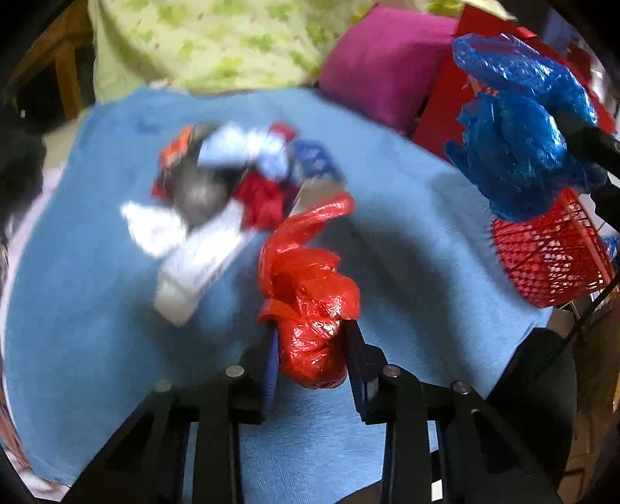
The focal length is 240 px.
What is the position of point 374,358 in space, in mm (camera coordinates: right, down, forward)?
(25, 36, 84)

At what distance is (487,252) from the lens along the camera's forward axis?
0.236m

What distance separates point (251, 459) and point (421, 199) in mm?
317

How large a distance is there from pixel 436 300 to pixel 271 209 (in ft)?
0.541

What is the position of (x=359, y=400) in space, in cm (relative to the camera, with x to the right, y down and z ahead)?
(1.7, 4.6, 7.0)

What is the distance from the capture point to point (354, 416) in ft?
0.448

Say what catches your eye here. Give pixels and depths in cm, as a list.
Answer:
- crumpled red plastic bag [310, 310]: 11.3 cm

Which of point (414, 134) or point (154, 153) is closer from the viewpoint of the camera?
point (154, 153)

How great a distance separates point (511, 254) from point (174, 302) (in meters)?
0.386

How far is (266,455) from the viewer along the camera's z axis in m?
0.116

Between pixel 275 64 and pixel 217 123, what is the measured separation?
0.454 m

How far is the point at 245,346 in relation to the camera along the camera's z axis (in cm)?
15.8

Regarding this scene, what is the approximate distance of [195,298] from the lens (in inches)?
6.41

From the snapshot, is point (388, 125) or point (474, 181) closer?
point (474, 181)

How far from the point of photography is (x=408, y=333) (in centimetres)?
17.2

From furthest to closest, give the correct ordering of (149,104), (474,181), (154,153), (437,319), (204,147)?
(149,104) > (154,153) > (437,319) > (204,147) > (474,181)

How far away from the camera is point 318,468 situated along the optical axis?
0.373 ft

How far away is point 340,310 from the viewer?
116 millimetres
